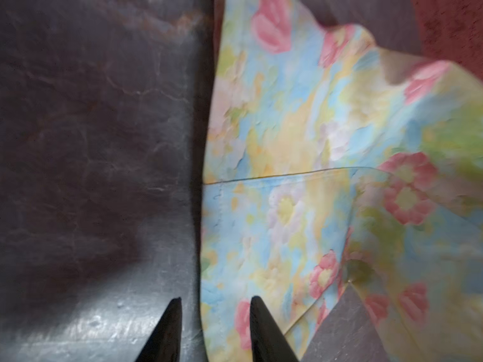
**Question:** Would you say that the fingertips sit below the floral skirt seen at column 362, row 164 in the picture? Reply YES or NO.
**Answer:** YES.

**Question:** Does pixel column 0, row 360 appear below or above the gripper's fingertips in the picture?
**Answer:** Below.

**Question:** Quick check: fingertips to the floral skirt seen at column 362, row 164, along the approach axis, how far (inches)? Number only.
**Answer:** 5.3

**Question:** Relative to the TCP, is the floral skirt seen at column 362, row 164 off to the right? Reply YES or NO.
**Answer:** YES.

